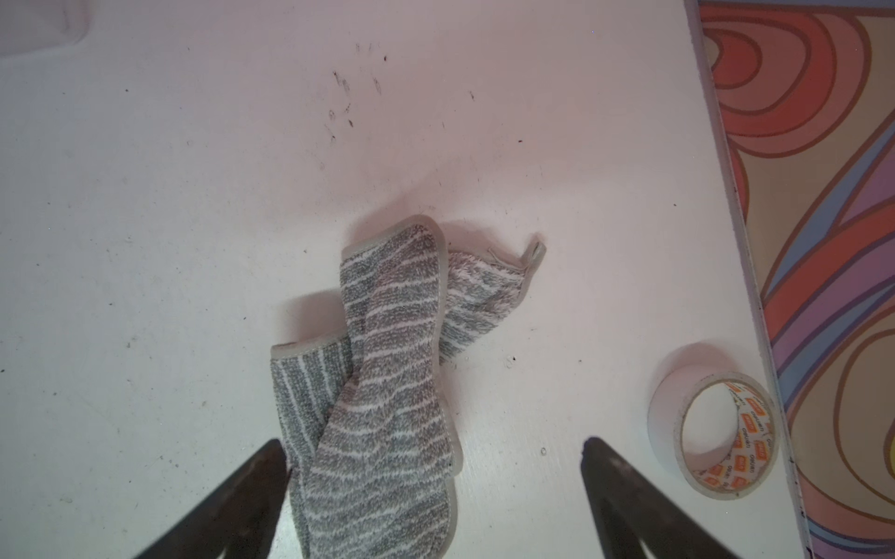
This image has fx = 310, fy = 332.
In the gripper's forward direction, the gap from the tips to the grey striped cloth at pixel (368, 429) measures 7 centimetres.
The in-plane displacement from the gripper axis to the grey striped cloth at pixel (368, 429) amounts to 4 centimetres to the left and 7 centimetres down.
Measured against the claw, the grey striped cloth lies left.
